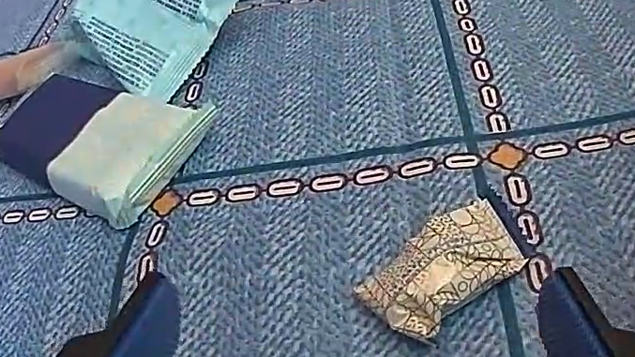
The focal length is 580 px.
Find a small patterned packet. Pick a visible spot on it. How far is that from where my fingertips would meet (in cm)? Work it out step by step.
Where the fingertips would meet: pixel (364, 283), depth ≈ 12.9 cm
Small patterned packet: pixel (439, 271), depth ≈ 15.0 cm
Forward = object depth - fingertip depth = 15.0 - 12.9 = 2.1 cm
Right of the fingertips ≈ 2.0 cm
Down from the fingertips ≈ 0.3 cm
Distance = √(forward² + right² + down²) = √(2.1² + 2.0² + 0.3²) = 2.9 cm
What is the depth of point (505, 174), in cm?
18.8
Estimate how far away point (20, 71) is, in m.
0.271
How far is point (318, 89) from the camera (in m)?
0.240
